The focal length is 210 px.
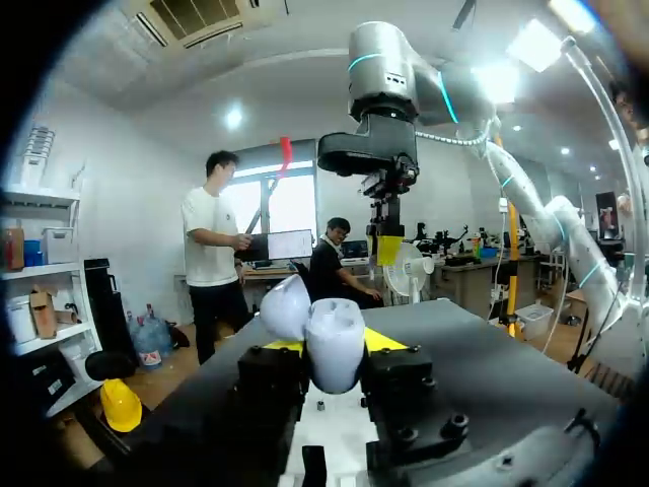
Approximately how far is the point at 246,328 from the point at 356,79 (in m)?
0.65

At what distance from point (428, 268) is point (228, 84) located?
91.82 inches

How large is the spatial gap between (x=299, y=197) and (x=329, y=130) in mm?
1063

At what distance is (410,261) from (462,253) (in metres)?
1.42

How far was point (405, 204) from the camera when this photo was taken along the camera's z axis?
2780mm

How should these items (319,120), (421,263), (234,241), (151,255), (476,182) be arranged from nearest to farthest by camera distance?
(234,241), (421,263), (151,255), (319,120), (476,182)

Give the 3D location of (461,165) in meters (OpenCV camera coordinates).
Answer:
(1.928, -1.243, 2.634)

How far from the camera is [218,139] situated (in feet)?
7.77

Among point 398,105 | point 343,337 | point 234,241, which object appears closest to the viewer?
point 343,337

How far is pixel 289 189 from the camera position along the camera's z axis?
302.9cm

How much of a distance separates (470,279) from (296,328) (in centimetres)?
165.1

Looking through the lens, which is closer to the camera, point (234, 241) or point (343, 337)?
point (343, 337)

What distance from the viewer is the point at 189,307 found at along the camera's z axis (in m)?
2.37

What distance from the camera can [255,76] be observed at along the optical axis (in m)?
1.43

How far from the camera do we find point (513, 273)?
0.76 meters

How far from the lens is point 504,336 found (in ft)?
1.09

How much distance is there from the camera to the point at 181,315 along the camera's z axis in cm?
217.9

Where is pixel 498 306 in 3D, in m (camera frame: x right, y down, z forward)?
(1.378, 0.492, 1.352)

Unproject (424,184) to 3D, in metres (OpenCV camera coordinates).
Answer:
(1.274, -0.905, 2.734)

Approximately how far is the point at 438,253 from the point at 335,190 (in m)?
1.68

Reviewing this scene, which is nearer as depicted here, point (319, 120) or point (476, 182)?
point (319, 120)

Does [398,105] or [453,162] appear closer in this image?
[398,105]

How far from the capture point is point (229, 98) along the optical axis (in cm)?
165.1
